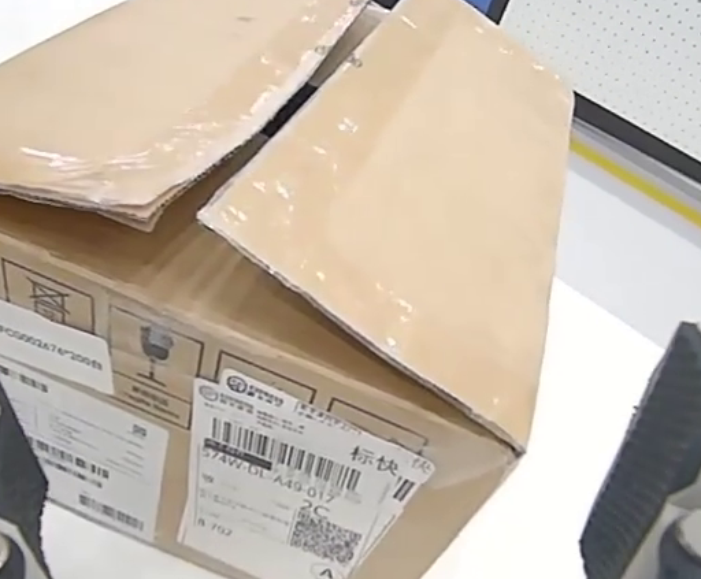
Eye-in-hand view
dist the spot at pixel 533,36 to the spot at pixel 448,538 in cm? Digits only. 244
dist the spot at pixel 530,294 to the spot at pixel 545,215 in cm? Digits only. 6
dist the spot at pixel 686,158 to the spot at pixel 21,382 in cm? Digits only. 245
